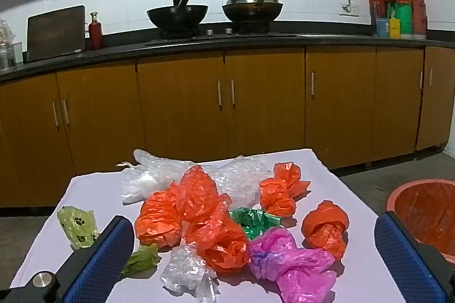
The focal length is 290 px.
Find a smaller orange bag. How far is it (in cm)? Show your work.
Pixel: (220, 240)
Edges: (207, 220), (247, 262)
Size in the image = √((247 − 207)² + (262 − 220)²) = 58 px
Physical size ≈ 6.7 cm
Distance = focal length × physical size ÷ size in the image = 290 × 6.7 ÷ 58 = 33.5 cm
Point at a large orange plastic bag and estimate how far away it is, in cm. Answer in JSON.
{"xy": [325, 225], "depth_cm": 33.9}
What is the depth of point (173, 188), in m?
0.438
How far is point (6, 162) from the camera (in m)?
1.057
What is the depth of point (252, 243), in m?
0.332
